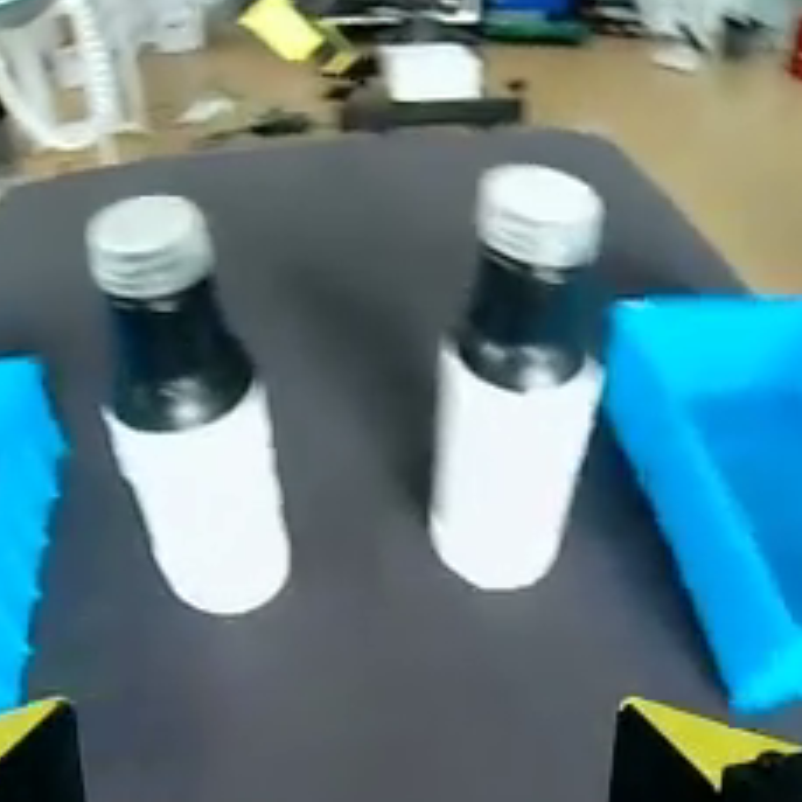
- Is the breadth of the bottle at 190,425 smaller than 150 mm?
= Yep
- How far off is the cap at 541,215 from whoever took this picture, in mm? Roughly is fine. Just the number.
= 238
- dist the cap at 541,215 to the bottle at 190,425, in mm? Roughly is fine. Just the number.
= 144
